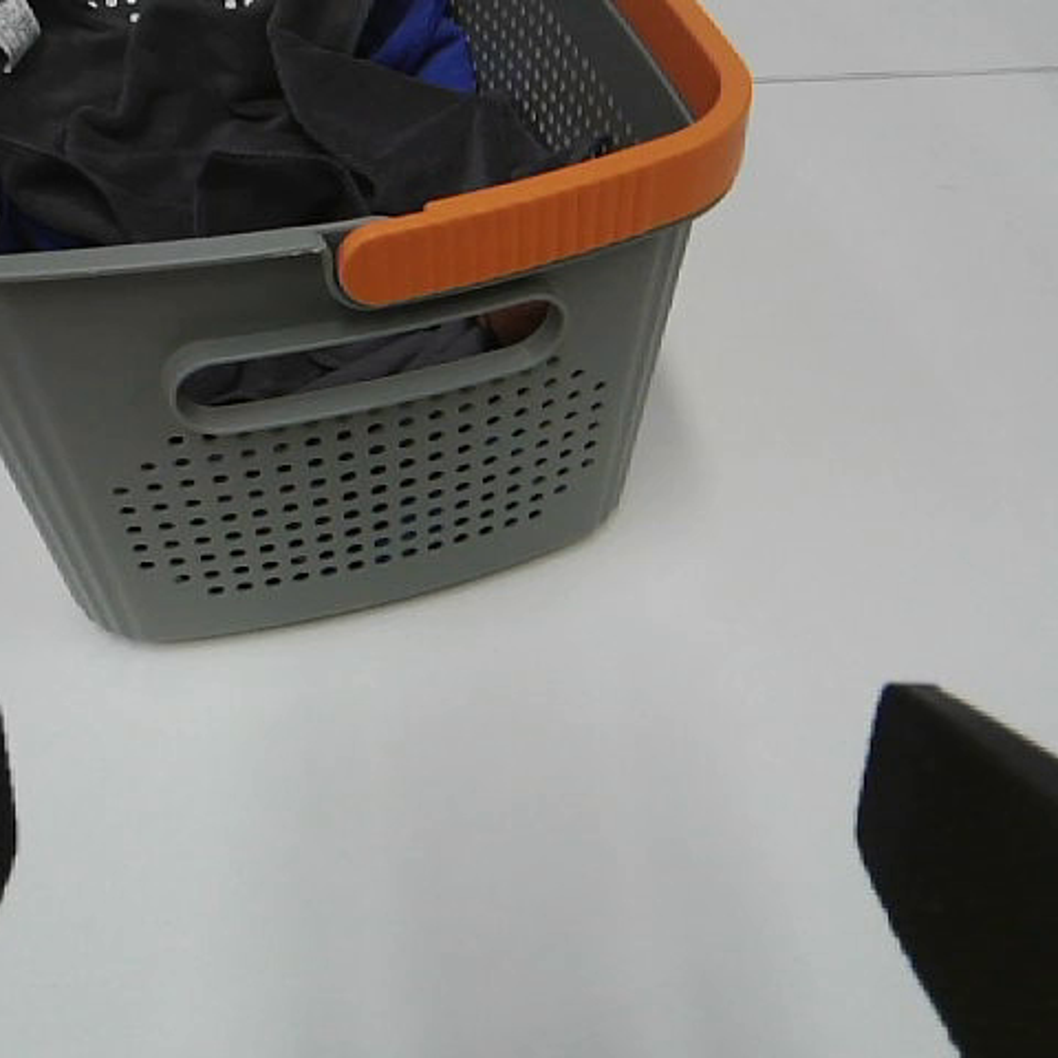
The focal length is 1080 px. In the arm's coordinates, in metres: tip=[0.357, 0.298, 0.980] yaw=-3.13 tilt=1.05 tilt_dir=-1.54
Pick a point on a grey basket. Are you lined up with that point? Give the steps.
Grey basket: pixel (373, 499)
Going straight down, the gripper lands: below the picture
Error right in the picture ≈ -0.024 m
Error up in the picture ≈ 0.181 m
Picture right, in the arm's axes = (cos(yaw), sin(yaw)) = (cos(-3.13), sin(-3.13)) = (-1.000, -0.012)
Picture up, in the arm's axes = (-sin(yaw), cos(yaw)) = (0.012, -1.000)
Move = error right * picture right + error up * picture up = -0.024 * (-1.000, -0.012) + 0.181 * (0.012, -1.000) = (0.026, -0.181) m
New position = tip + move = (0.357, 0.298) + (0.026, -0.181) = (0.383, 0.117) m
Distance to move = sqrt(0.026^2 + (-0.181)^2) = 0.183 m
Lined up (within 0.02 m)? 0.183 >= 0.02, so no
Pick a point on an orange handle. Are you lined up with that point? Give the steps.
Orange handle: pixel (620, 188)
Going straight down, the gripper lands: below the picture
Error right in the picture ≈ 0.050 m
Error up in the picture ≈ 0.199 m
Picture right, in the arm's axes = (cos(yaw), sin(yaw)) = (cos(-3.13), sin(-3.13)) = (-1.000, -0.012)
Picture up, in the arm's axes = (-sin(yaw), cos(yaw)) = (0.012, -1.000)
Move = error right * picture right + error up * picture up = 0.050 * (-1.000, -0.012) + 0.199 * (0.012, -1.000) = (-0.048, -0.200) m
New position = tip + move = (0.357, 0.298) + (-0.048, -0.200) = (0.309, 0.098) m
Distance to move = sqrt((-0.048)^2 + (-0.200)^2) = 0.206 m
Lined up (within 0.02 m)? 0.206 >= 0.02, so no
